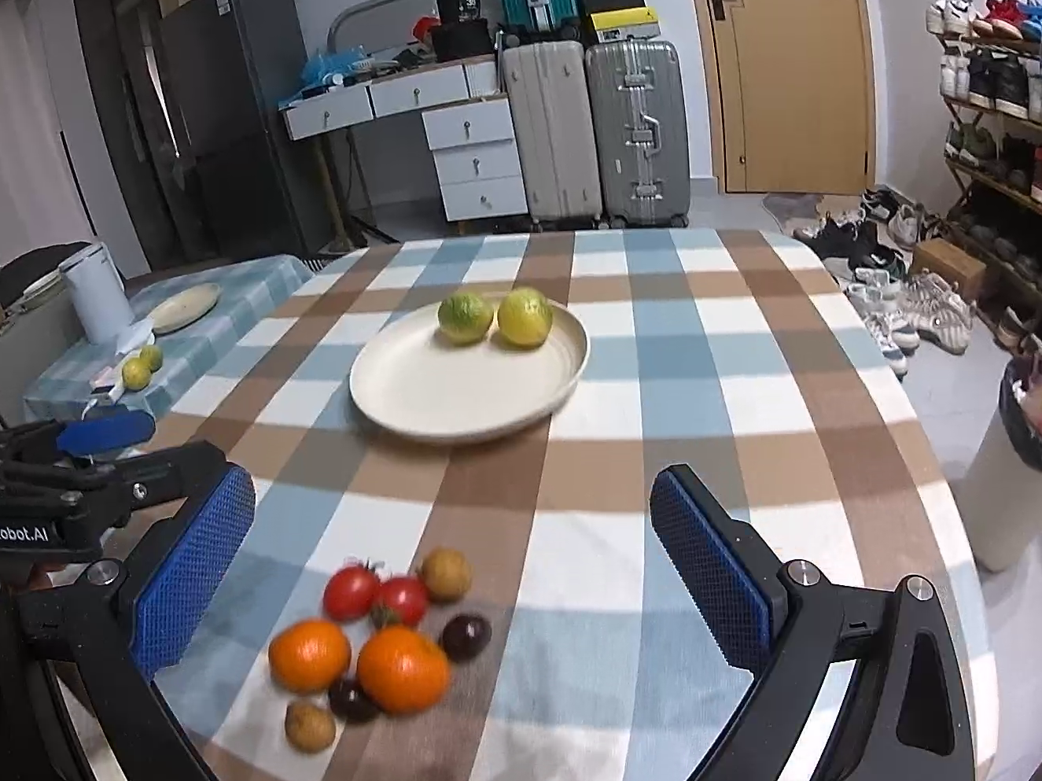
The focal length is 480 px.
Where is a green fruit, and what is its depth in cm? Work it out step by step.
Pixel: (467, 315)
Edges: (439, 305), (488, 329)
Span in the image = √((488 - 439)² + (329 - 305)²) = 55 px
Real span ≈ 4.8 cm
Depth = focal length · real span / span in the image = 480 · 4.8 / 55 = 41.9 cm
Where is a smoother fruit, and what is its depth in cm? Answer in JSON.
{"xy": [310, 653], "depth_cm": 18.1}
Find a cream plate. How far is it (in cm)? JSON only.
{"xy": [183, 308], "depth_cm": 93.3}
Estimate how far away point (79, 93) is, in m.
2.025
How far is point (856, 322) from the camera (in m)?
0.333
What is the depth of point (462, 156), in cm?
177.7
